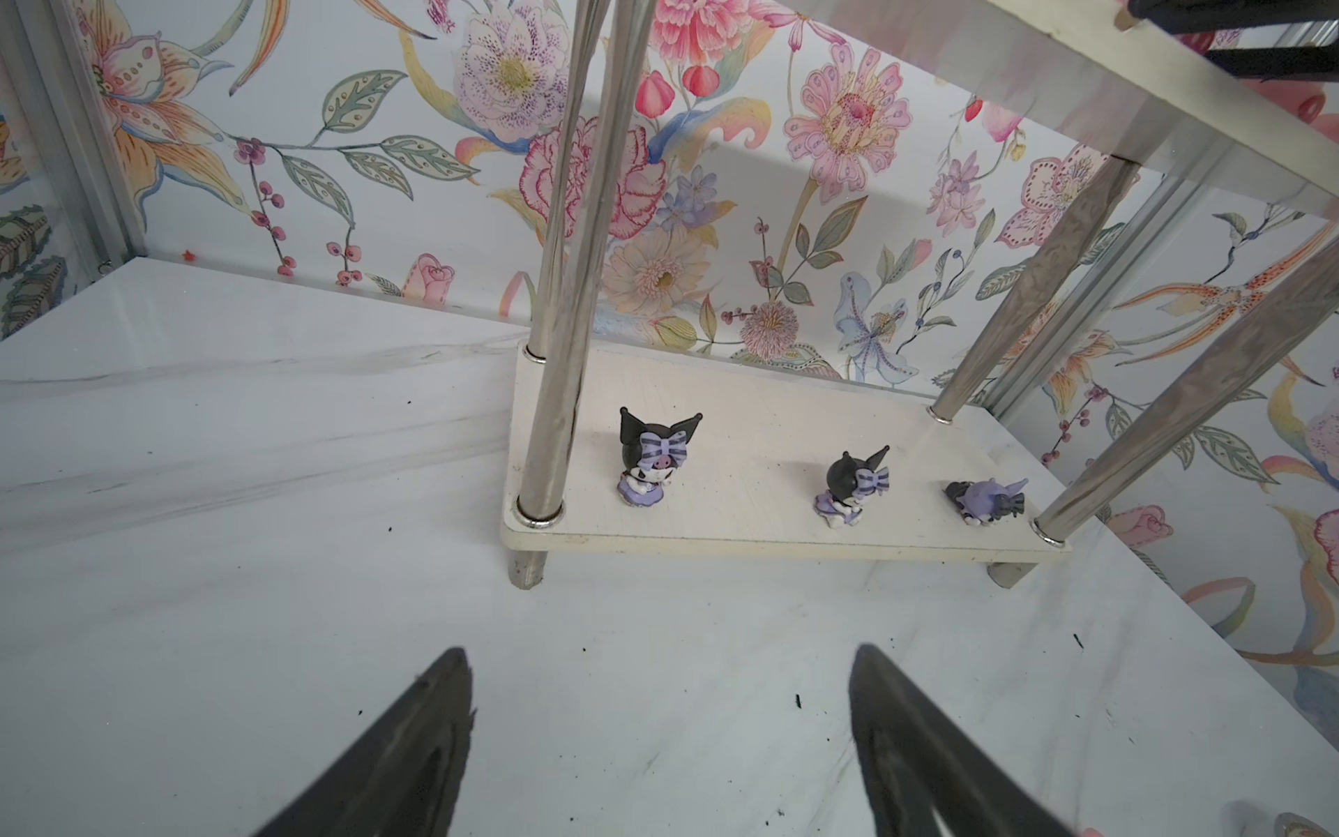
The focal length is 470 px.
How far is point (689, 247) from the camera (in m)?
0.595
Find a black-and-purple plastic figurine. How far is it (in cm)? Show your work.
Location: (858, 478)
Edge pixels: (822, 517), (888, 446)
Size in the image = √((888 - 822)² + (517 - 446)²) = 97 px
Real size ≈ 6.8 cm
Depth = focal length · real size / size in the image = 470 · 6.8 / 97 = 32.9 cm
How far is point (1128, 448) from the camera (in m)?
0.378
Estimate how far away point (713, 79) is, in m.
0.496
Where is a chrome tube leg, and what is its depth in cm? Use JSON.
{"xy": [1085, 216], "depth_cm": 42.5}
